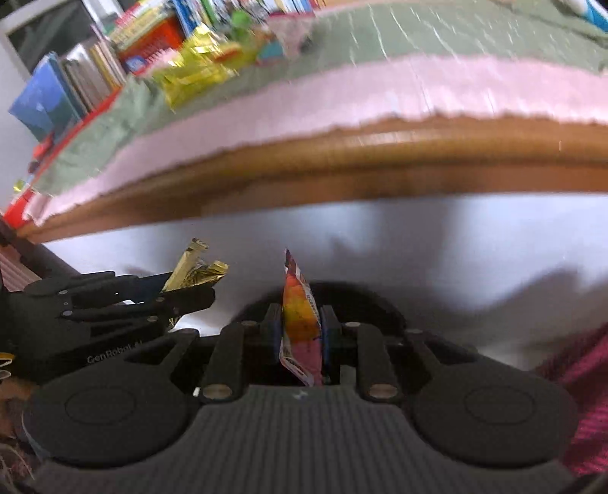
If I'm looking through this camera, how far away is the orange-and-pink snack wrapper at pixel column 300, row 323?
approx. 124mm
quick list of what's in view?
Gripper, wrappers, books, wood-edged surface, green and pink covering
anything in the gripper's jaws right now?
Yes, it's holding an orange and pink wrapper between its fingers.
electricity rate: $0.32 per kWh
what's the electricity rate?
$0.32 per kWh
More than 190mm between the camera and point column 270, row 211? Answer yes or no.
yes
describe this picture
A black gripper holds a colourful wrapper in front of a wood-edged surface with a green and pink covering, with books and other clutter on top.
I'm trying to tell which is farther from the camera, point column 212, row 11 or point column 422, row 364.
point column 212, row 11
